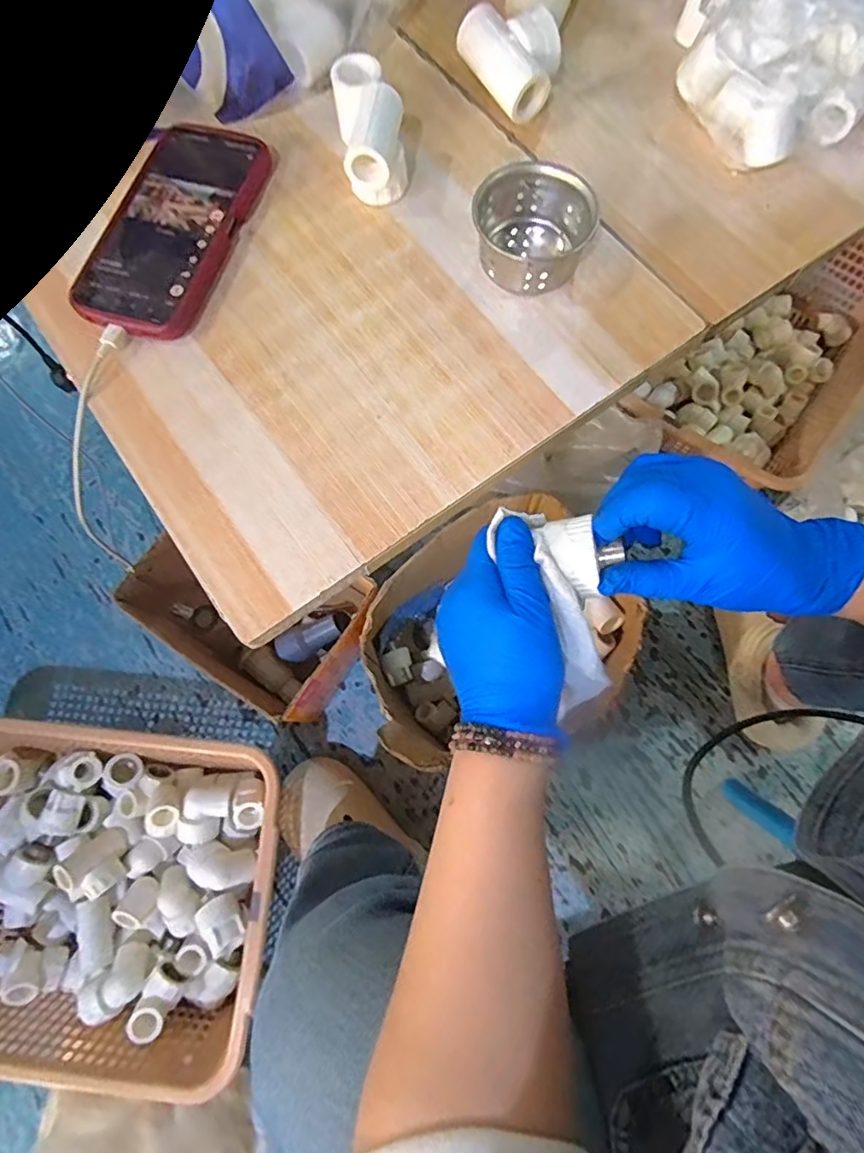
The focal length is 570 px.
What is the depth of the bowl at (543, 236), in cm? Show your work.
Edge pixels: (534, 160), (534, 295)
Physical size across the line of sight ≈ 8.6 cm
Apparent size = 295 − 160 = 135 px
Depth = focal length × physical size / apparent size = 570 × 8.6 / 135 = 36.3 cm
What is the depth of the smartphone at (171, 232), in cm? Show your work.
Edge pixels: (233, 130), (124, 331)
Physical size across the line of sight ≈ 15.4 cm
Apparent size = √((233 − 124)² + (331 − 130)²) = 229 px
Depth = focal length × physical size / apparent size = 570 × 15.4 / 229 = 38.3 cm
